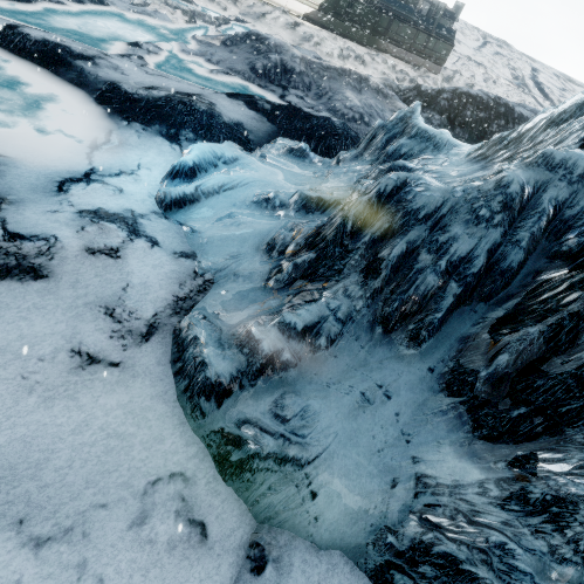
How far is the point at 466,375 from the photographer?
4315mm

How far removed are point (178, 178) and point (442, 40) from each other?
1264 inches

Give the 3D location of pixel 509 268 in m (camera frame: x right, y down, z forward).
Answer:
(2.79, -0.31, 4.60)

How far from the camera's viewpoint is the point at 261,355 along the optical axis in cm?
487

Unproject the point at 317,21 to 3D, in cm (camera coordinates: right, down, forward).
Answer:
(212, -2216, 2884)

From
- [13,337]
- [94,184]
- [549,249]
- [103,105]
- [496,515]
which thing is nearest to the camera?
[496,515]

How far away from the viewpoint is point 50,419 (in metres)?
4.73

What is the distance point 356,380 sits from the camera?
4.73 meters

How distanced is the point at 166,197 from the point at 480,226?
6060mm

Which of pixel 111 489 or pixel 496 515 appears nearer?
pixel 496 515

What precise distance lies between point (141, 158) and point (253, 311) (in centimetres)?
581

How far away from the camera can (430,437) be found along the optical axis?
4256 mm

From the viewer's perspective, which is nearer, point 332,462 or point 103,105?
point 332,462

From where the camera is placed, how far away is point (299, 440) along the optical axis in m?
4.48

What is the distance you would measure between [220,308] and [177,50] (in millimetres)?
15041

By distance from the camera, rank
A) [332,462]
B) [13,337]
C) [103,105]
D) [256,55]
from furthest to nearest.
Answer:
[256,55] > [103,105] > [13,337] > [332,462]

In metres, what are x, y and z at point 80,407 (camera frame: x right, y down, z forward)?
(-2.58, 1.39, 4.92)

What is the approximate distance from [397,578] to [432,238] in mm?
3695

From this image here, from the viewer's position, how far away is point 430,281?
15.4ft

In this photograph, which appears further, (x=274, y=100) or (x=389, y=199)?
(x=274, y=100)

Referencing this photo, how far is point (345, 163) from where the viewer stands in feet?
29.9

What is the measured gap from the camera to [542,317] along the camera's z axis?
399 cm

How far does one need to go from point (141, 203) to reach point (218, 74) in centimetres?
1070
